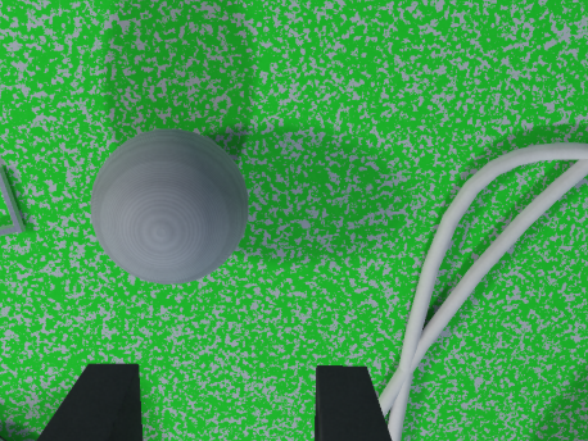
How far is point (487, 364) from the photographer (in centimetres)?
25.1

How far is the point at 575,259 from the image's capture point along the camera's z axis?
0.240 meters

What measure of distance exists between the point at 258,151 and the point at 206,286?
0.050 metres

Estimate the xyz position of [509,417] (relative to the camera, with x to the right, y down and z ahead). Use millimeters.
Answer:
(80, 73, 259)

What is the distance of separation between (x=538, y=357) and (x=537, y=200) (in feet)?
0.200

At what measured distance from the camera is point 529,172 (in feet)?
0.750

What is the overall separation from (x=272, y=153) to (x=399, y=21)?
57 mm

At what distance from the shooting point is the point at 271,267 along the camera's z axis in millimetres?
235

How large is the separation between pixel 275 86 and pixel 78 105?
61mm

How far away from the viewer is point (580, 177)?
0.225 meters

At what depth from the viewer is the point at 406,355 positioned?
243mm

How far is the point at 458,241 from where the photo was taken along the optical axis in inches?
9.26

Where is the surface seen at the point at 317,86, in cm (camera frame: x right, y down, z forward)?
(0.7, -4.2, 21.6)

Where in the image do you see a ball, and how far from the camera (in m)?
(170, 207), 0.180 m

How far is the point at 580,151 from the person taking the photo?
0.222m
